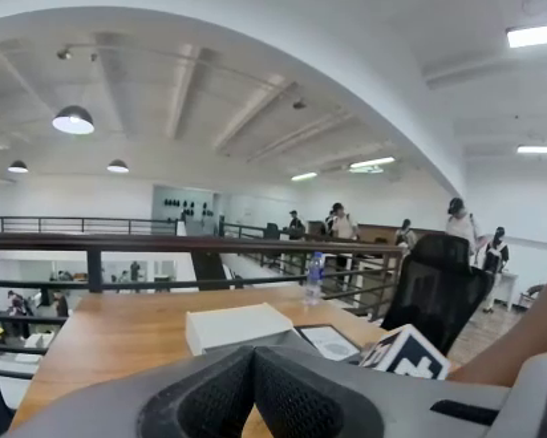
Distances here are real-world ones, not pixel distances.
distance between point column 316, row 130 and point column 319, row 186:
8 feet
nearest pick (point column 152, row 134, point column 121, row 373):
point column 121, row 373
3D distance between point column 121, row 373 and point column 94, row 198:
20 feet
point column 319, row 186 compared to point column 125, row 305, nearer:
point column 125, row 305
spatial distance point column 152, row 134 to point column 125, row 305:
19 feet
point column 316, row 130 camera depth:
15 feet
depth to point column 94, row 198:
14 feet
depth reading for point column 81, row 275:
12 feet
